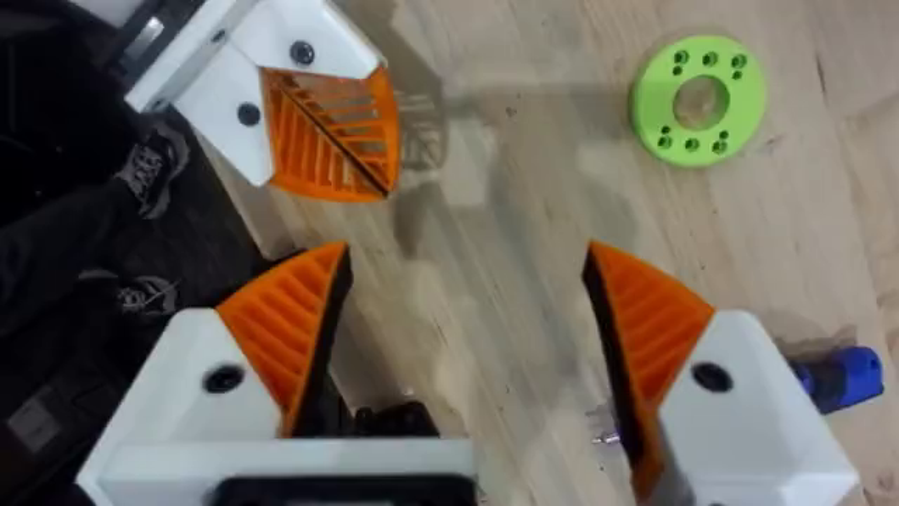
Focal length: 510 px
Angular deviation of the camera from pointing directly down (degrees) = 18
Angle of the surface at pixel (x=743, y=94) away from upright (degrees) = 89
